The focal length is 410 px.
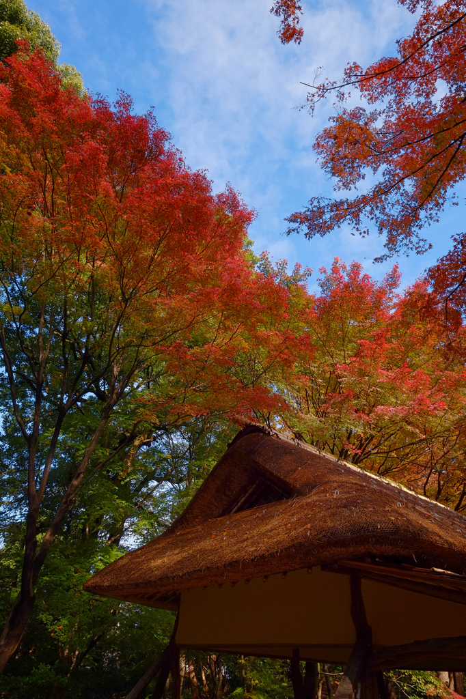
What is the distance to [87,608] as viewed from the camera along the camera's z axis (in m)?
7.30

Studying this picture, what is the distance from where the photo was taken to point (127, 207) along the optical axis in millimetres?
6508

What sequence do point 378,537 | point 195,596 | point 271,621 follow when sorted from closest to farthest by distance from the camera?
point 378,537 < point 271,621 < point 195,596

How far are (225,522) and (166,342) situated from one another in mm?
3644

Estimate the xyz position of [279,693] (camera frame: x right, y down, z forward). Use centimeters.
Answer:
(91, 674, 810)

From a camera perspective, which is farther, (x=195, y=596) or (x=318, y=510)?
(x=195, y=596)

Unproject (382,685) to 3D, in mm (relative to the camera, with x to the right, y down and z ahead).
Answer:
(1432, 3206, 3957)

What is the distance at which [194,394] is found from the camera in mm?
7734

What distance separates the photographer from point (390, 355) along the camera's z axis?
9.48 meters

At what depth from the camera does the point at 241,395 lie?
752cm

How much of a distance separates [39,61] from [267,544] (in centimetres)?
808

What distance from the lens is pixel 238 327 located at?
816cm

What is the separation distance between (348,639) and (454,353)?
459 cm

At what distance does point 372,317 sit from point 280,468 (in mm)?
6219

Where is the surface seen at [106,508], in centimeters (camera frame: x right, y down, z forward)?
(-237, 297, 774)

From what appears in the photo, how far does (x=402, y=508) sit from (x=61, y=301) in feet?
20.0

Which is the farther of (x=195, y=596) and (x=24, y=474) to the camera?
(x=24, y=474)

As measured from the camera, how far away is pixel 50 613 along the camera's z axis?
7062 millimetres

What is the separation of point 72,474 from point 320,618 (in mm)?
7542

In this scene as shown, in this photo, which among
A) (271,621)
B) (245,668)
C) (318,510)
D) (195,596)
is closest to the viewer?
(318,510)

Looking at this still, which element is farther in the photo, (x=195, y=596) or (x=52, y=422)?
(x=52, y=422)

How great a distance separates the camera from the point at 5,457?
10.5 m

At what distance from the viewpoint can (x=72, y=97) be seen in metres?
6.98
